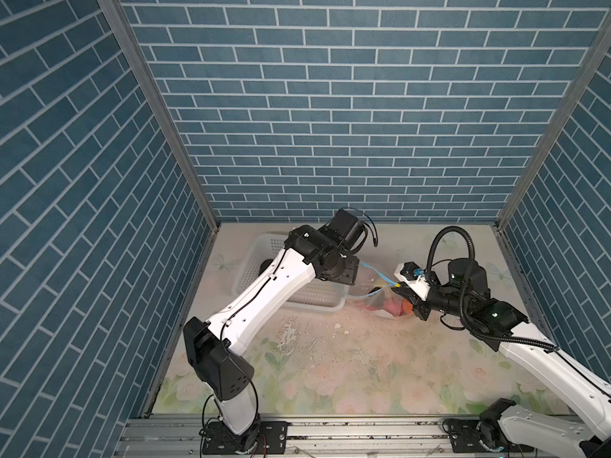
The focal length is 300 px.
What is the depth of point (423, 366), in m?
0.871
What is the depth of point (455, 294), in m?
0.602
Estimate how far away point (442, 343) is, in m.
0.917
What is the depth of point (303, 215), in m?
1.243
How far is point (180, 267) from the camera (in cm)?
103.5
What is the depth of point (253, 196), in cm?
116.7
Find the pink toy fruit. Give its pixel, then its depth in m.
(395, 305), 0.791 m
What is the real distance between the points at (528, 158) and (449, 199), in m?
0.292
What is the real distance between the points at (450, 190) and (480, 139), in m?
0.212
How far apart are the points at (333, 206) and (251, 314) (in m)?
0.807
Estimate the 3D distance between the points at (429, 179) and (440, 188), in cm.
6.9
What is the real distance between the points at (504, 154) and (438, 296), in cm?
66.3
